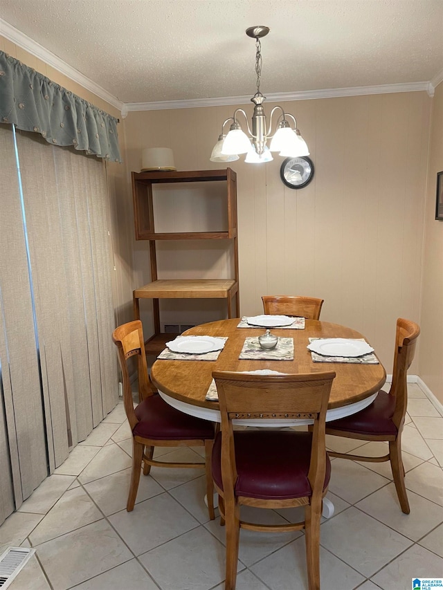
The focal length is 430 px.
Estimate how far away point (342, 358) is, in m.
2.04
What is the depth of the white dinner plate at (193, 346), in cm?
230.9
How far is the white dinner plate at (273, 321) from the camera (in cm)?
277.0
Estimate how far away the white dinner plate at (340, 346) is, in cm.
219.5
